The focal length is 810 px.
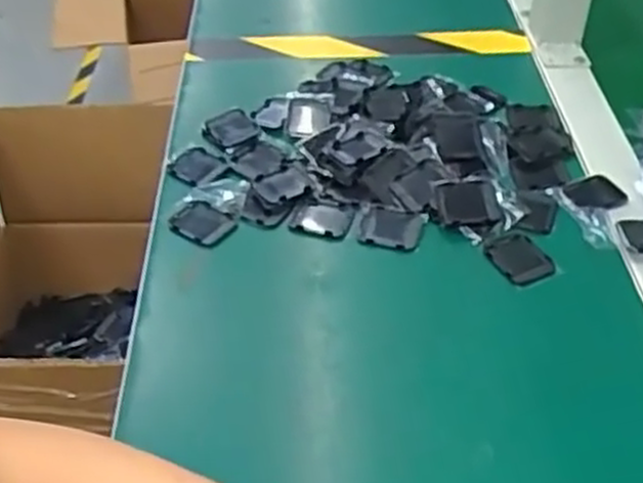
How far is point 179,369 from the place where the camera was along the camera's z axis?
0.439 meters

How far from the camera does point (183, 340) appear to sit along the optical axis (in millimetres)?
456

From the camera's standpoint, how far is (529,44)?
2.317 feet

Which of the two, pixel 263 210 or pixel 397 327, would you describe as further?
pixel 263 210

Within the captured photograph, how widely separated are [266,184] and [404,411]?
20.6cm

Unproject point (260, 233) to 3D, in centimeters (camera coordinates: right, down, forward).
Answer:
(-4.0, -0.5, 53.3)

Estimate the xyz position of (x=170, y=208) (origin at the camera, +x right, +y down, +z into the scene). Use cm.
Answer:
(-10.2, -2.2, 54.3)

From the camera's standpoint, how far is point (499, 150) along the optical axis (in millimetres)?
571

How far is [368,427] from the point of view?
0.415 metres

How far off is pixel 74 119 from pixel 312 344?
535mm

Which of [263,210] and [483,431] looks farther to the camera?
[263,210]

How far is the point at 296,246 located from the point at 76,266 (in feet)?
1.757

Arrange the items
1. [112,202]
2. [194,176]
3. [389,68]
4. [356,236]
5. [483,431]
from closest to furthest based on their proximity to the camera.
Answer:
[483,431] → [356,236] → [194,176] → [389,68] → [112,202]

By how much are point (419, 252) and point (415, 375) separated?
0.102 m

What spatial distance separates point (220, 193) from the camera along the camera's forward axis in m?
0.556

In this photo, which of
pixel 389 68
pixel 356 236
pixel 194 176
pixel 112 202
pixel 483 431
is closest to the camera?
pixel 483 431

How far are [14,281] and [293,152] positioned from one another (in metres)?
0.535

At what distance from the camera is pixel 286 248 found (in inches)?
20.44

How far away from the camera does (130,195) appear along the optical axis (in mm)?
940

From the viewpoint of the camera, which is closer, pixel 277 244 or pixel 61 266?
pixel 277 244

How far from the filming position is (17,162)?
0.906 meters

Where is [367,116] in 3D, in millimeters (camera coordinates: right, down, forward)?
(34, -93, 603)

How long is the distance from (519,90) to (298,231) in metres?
0.241
